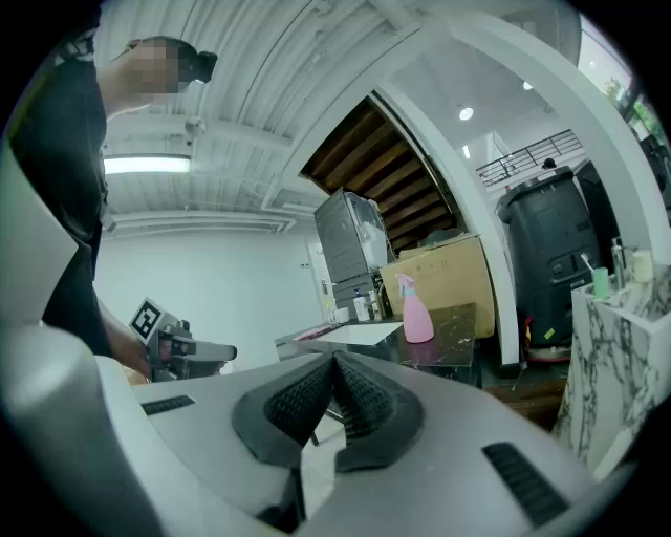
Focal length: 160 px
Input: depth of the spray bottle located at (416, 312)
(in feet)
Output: approx. 1.3 ft
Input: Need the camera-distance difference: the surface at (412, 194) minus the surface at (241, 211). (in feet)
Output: approx. -2.0 ft
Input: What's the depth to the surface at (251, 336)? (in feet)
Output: approx. 7.2 ft
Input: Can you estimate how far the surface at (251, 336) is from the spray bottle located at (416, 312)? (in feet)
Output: approx. 8.3 ft
